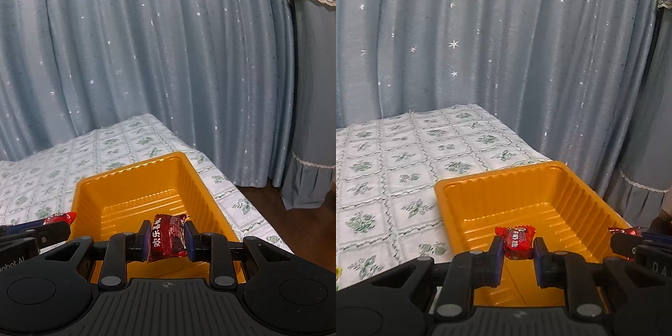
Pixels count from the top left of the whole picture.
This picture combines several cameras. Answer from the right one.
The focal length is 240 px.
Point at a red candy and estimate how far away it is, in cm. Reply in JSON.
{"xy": [519, 242], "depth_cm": 13.1}
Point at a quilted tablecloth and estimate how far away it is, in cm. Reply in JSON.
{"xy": [366, 180], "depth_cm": 39.2}
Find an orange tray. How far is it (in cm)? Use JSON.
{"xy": [525, 189], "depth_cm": 38.2}
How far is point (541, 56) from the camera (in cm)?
83.8
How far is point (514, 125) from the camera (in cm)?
101.9
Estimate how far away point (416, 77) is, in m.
0.684
